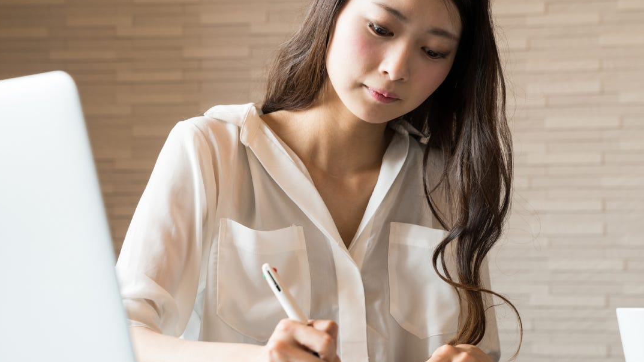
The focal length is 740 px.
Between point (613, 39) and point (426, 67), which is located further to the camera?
point (613, 39)

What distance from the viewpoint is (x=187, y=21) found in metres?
2.23

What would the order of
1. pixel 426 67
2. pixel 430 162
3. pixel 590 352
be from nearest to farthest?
pixel 426 67, pixel 430 162, pixel 590 352

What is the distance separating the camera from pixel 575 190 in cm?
208

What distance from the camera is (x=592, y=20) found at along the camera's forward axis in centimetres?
208

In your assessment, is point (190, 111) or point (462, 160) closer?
point (462, 160)

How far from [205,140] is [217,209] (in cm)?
11

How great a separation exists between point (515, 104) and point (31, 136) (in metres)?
1.84

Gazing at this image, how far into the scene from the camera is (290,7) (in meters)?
2.19

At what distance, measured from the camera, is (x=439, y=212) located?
4.33 feet

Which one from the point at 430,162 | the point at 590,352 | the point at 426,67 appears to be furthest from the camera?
the point at 590,352

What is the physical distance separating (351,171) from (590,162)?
1.05 metres

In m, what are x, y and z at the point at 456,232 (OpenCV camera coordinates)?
(0.22, 0.09, 1.22)

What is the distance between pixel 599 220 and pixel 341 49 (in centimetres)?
123

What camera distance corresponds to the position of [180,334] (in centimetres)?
110

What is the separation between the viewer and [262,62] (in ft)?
7.25

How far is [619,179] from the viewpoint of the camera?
2.06m

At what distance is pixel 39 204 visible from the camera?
375 millimetres

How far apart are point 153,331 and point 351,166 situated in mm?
543

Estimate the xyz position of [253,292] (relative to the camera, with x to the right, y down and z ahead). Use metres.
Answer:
(-0.11, 0.17, 1.15)

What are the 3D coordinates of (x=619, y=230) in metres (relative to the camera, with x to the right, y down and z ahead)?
(0.84, 0.14, 2.06)

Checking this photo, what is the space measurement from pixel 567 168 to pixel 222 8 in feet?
3.68
